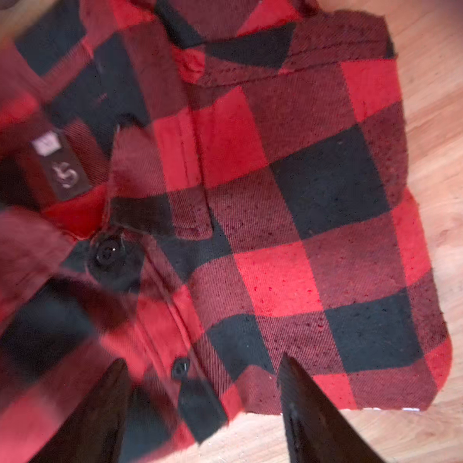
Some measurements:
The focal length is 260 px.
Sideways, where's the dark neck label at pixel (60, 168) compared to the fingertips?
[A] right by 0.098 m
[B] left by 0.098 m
B

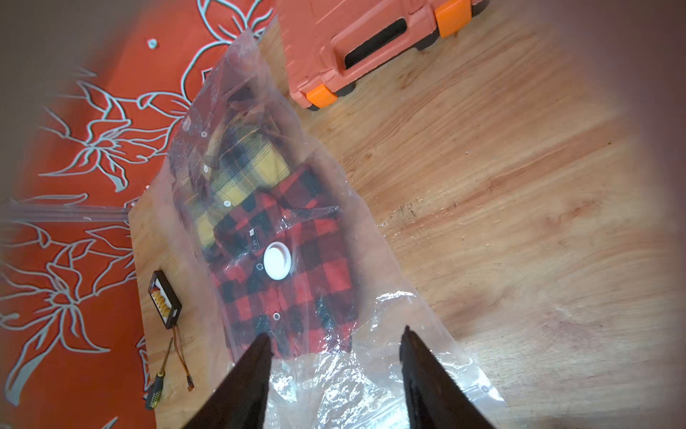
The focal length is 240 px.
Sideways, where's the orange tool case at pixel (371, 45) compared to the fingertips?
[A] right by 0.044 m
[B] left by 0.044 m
A

